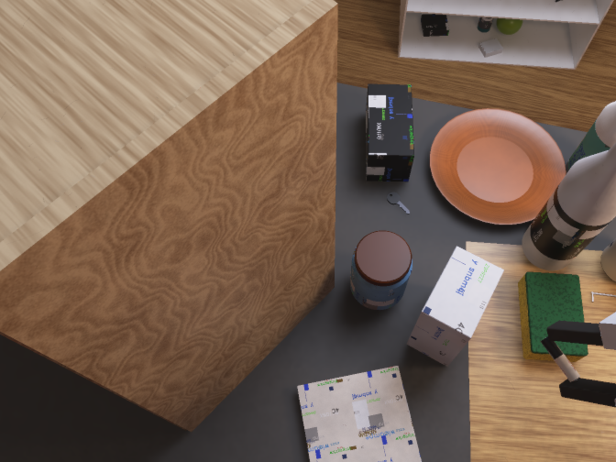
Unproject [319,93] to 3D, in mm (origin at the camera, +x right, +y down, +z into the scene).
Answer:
(8, -98, 420)

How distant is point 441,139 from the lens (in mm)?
910

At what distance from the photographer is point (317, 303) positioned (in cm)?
82.0

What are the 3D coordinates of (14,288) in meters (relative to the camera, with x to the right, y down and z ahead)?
(-0.151, 0.029, 0.310)

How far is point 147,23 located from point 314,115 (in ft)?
0.438

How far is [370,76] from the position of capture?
1.882m

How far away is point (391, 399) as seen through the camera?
74.9cm

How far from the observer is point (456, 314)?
0.656m

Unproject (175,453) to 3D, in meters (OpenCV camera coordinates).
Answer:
(-0.166, 0.279, 0.747)

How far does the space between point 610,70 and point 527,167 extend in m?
1.232

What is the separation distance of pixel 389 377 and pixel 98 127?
0.544m

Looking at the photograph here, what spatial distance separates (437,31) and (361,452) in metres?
1.556

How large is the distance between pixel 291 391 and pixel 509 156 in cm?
48.9

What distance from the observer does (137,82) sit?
1.120 ft

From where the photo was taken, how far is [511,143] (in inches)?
36.15

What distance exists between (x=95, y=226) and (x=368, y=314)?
0.539 metres

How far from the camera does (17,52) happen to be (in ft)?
1.159

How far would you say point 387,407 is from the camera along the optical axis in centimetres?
74.5
